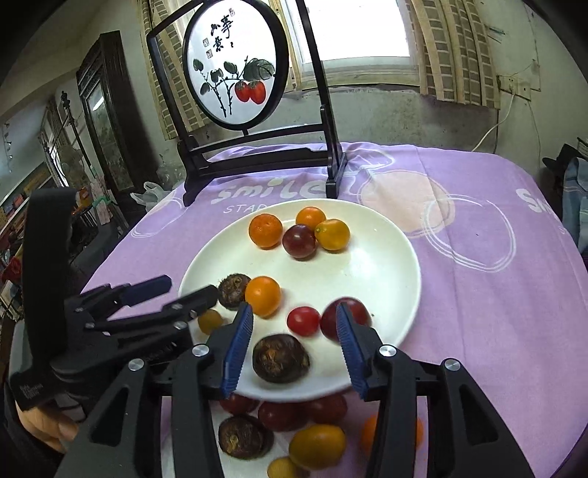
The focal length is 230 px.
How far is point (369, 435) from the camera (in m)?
0.106
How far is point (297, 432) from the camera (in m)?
0.119
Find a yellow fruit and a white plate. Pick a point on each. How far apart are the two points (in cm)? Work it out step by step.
Yellow fruit: at (331, 233), depth ≈ 24.7 cm
White plate: at (378, 271), depth ≈ 22.7 cm
Offset across the image ≈ 6.3 cm
Depth offset = 24.7 - 22.7 = 2.0 cm
Total distance = √(offset across the image² + depth offset²) = √(6.3² + 2.0²) = 6.6 cm
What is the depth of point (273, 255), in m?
0.285
